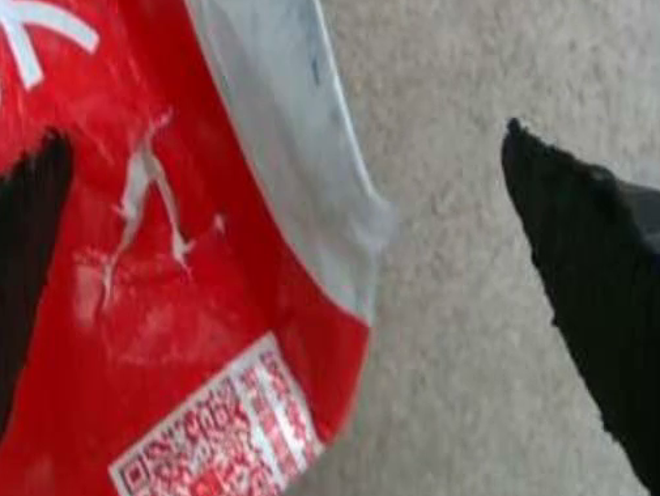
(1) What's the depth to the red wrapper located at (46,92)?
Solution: About 0.117 metres from the camera.
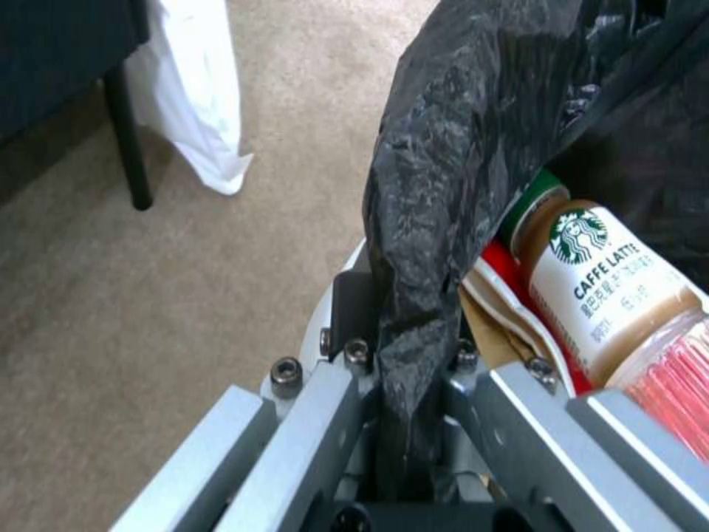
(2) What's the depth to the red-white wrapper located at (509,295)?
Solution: About 0.178 metres from the camera.
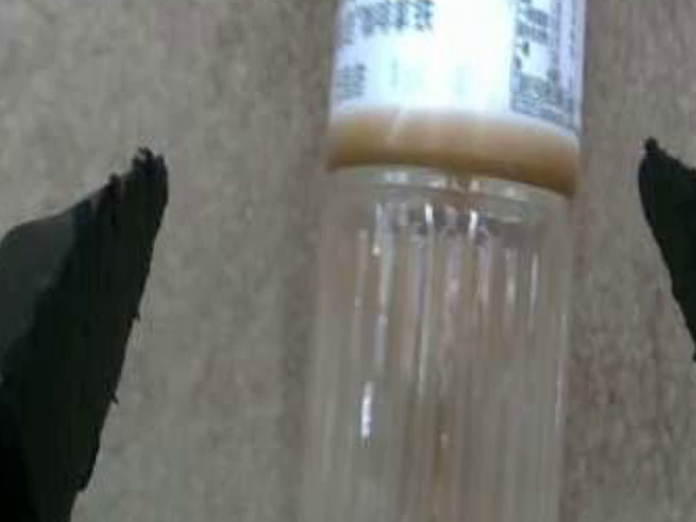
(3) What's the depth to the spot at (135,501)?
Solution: About 0.184 metres from the camera.
